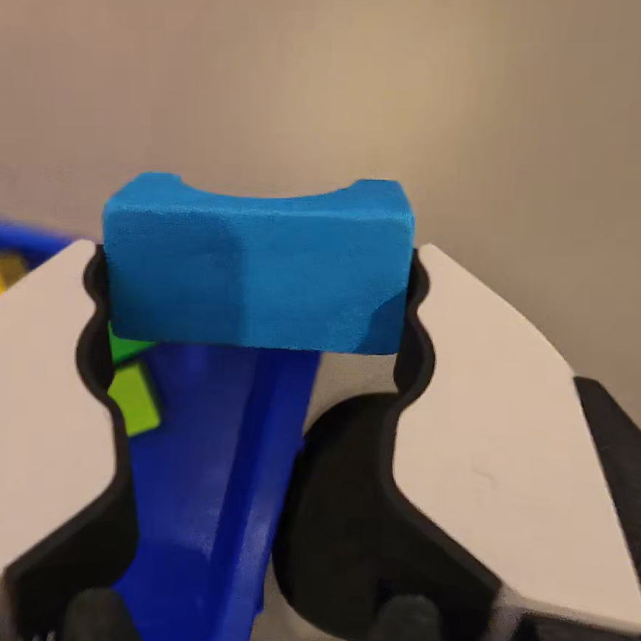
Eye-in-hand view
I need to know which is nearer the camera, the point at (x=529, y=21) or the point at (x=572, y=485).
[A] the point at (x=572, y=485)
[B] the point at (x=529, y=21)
A
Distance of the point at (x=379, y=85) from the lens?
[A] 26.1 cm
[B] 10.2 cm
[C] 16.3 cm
A
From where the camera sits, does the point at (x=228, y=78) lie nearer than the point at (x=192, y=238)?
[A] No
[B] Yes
A
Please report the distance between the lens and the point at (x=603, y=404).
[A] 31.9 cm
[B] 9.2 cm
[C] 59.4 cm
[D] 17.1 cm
B
